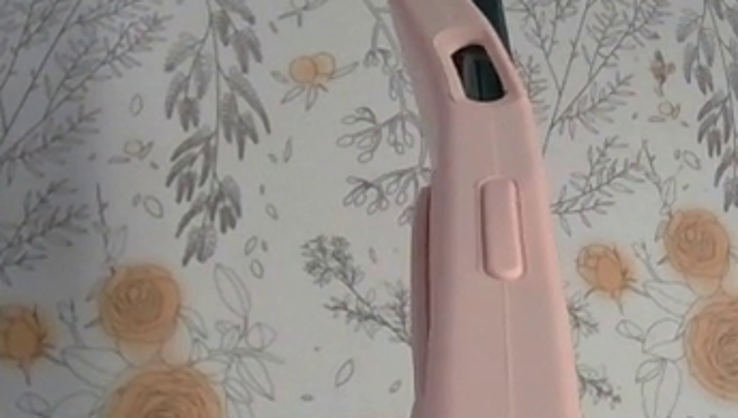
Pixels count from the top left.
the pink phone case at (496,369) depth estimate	3.2 inches
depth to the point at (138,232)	13.1 inches
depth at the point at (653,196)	13.8 inches
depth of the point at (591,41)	14.5 inches
